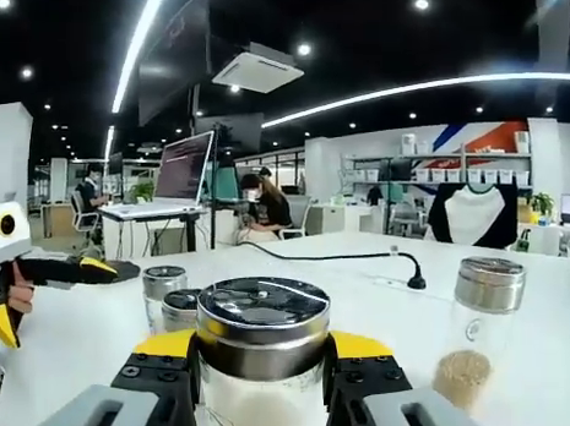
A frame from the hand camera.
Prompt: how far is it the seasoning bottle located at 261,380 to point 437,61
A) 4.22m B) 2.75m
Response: A) 4.22m

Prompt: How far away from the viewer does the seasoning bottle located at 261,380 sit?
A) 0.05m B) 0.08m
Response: B) 0.08m

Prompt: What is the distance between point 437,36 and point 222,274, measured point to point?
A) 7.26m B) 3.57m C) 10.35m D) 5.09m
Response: B) 3.57m

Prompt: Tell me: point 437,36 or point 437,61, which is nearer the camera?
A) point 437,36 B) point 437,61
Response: A) point 437,36

